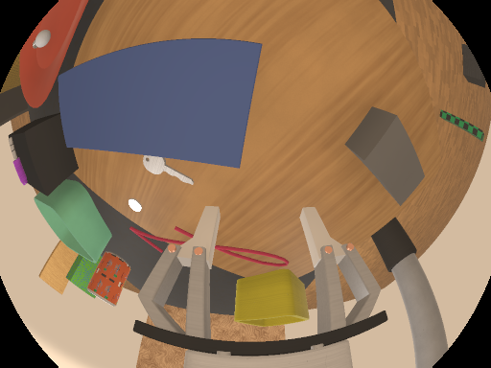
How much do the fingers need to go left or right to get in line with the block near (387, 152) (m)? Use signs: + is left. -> -0.089
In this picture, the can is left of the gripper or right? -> left
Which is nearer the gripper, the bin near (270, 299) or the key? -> key
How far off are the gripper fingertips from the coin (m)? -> 0.143
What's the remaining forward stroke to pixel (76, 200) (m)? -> 0.014
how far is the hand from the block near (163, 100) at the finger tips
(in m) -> 0.089
